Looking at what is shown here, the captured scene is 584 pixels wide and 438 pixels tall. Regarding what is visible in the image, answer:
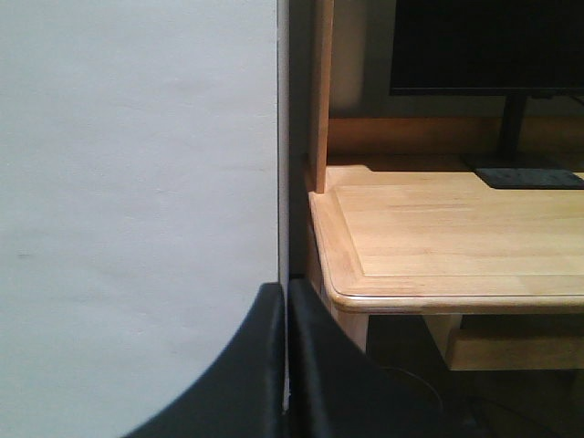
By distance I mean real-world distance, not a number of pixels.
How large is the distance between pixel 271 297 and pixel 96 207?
2.440ft

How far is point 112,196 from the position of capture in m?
0.77

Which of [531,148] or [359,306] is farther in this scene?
[531,148]

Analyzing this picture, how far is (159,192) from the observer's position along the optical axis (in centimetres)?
77.1

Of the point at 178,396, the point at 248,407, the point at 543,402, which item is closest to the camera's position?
the point at 248,407

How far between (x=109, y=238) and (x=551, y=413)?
1.07 metres

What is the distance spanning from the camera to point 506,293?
50.8 cm

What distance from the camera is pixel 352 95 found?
99.3cm

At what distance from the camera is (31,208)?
0.78 meters

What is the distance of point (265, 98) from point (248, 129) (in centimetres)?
5.7

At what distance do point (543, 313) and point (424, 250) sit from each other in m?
0.15

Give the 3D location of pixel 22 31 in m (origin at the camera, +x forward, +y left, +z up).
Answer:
(0.668, 0.382, 0.246)

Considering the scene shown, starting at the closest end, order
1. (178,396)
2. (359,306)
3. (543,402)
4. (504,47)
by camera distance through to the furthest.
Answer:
(359,306)
(504,47)
(178,396)
(543,402)

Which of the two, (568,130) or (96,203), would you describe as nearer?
(96,203)

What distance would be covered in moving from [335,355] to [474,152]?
3.236 ft

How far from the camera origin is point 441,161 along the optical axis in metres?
0.94

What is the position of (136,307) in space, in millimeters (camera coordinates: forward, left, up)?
(861, 277, -207)

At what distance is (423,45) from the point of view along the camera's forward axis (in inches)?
29.92

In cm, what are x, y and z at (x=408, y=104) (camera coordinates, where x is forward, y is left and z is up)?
(100.1, -27.7, 20.9)

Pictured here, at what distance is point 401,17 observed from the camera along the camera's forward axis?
740 mm

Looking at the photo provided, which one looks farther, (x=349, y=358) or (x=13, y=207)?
(x=13, y=207)

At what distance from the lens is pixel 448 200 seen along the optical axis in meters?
0.75

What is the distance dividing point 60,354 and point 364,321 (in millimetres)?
668
